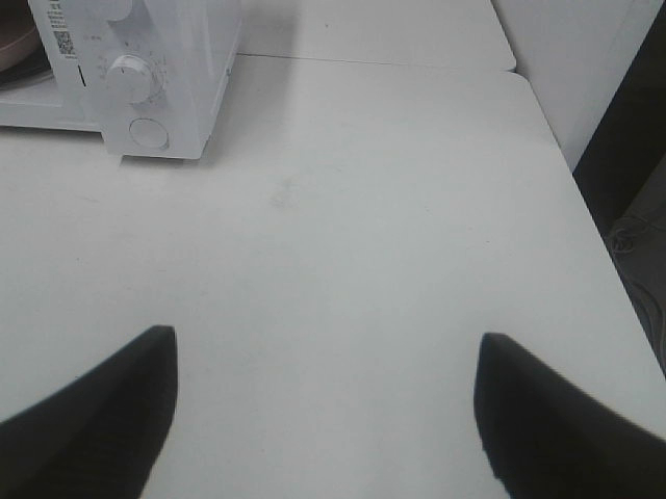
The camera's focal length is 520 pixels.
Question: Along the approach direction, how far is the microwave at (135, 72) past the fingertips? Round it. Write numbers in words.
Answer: Thirty-six centimetres

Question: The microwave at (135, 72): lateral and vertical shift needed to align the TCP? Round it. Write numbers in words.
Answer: Sixteen centimetres left / four centimetres up

